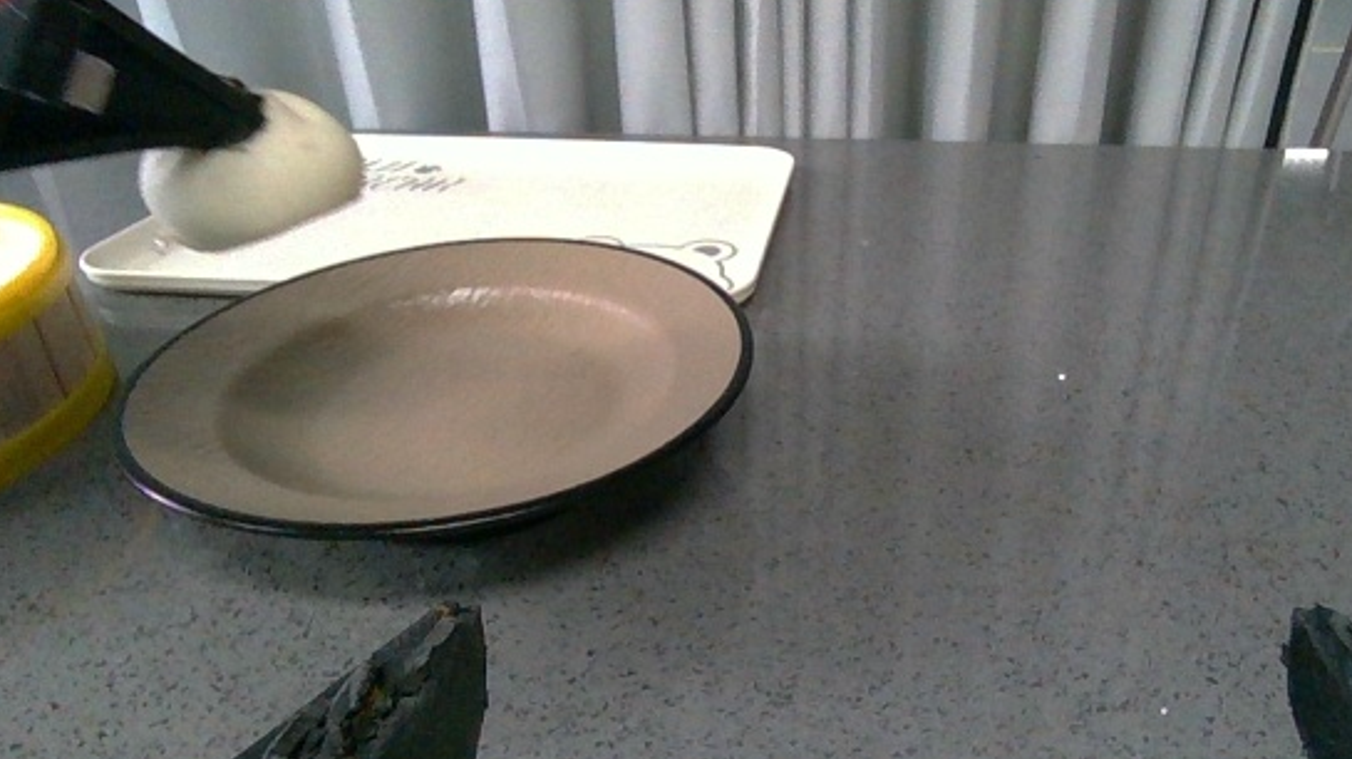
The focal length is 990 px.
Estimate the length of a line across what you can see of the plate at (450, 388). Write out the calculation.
Actual size ≈ 21.3 cm
Edge pixels: (120, 430), (750, 351)
Size in pixels = √((750 − 120)² + (430 − 351)²) = 635 px
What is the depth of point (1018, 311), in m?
0.518
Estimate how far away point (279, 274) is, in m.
0.551
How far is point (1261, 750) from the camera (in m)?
0.269
